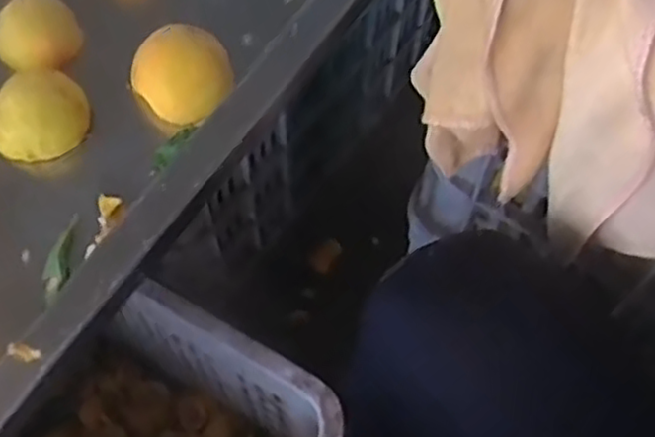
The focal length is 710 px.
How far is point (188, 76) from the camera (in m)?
0.453
